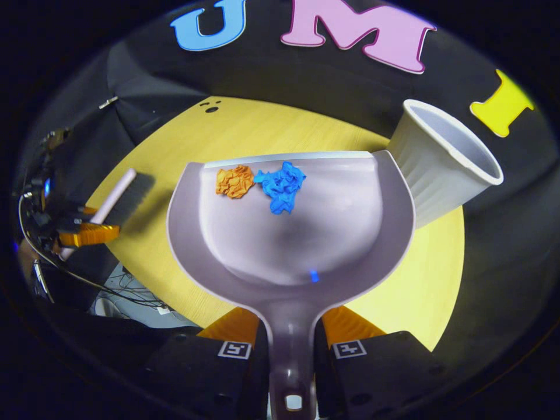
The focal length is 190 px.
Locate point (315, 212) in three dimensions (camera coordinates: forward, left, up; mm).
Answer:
(162, -31, -3)

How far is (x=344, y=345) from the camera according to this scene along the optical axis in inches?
2.34

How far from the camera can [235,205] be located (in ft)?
0.574

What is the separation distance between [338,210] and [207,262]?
123mm

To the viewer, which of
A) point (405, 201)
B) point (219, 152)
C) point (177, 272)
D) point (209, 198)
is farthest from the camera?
point (219, 152)

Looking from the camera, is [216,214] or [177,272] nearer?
[216,214]

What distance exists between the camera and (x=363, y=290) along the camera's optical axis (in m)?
0.102

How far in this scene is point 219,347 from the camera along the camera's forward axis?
2.31 inches

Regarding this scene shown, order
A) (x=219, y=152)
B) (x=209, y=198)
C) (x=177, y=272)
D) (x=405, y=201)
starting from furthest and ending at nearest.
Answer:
1. (x=219, y=152)
2. (x=177, y=272)
3. (x=209, y=198)
4. (x=405, y=201)

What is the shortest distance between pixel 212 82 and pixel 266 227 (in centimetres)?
68.7

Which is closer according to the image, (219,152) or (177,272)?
(177,272)

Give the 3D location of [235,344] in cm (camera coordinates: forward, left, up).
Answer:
(6.3, 2.2, -7.0)

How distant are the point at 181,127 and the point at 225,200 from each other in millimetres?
481

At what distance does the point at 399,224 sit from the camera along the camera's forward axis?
0.125m

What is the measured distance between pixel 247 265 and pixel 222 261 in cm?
2.3

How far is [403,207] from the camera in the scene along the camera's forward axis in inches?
5.04

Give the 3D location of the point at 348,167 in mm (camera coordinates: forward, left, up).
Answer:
(171, -67, 48)

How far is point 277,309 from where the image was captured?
0.108 m

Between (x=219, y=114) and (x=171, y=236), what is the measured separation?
1.736 feet

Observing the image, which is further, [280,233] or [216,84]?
[216,84]

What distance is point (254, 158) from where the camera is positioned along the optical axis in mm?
183

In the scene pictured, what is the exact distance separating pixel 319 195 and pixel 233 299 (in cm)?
12.1

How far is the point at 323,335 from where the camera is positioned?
76 mm
